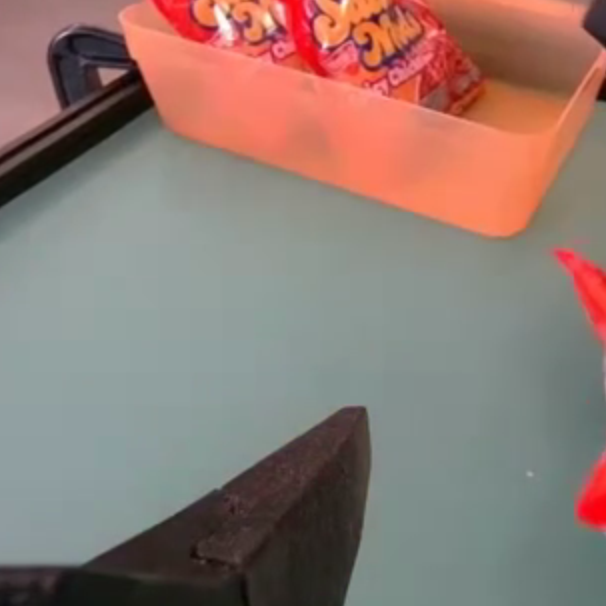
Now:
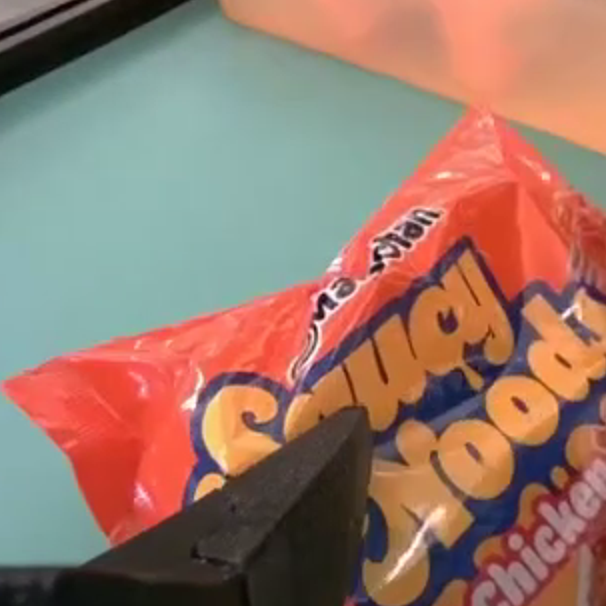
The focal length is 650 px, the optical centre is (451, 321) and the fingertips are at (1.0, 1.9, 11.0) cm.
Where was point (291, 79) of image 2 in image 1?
[225, 180]
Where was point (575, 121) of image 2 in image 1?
[434, 205]
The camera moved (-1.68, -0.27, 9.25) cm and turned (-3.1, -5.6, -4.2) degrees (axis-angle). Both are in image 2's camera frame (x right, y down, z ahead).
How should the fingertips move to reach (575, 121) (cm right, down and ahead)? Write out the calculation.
Same point in image 1: (434, 205)
Lens distortion: small
Without the rotation = (434, 205) rotated by (3.1, 5.6, 4.2) degrees = (508, 169)
Parallax in x = 508 − 575 = -67 px
Pixels from centre = 508 − 451 = 57 px
Depth = (focal length × move right − pixels from centre × move ahead) / parallax = (650 × (-1.68) − 57 × 9.25) / (-67) = (-1092 − 527.25) / (-67) = -1619.25 / (-67) = 24.2 cm
Right of the camera = (x − centre x) × depth / focal length = (575 − 451) × 24.2 / 650 = 4.6 cm
Down from the camera = (y − centre y) × depth / focal length = (121 − 321) × 24.2 / 650 = -7.4 cm
From the fingertips = (right, down, depth) − fingertips = (4.6, -7.4, 24.2) − (1.0, 1.9, 11.0) = (3.6, -9.3, 13.2) cm
Is that point where the fingertips would close? no
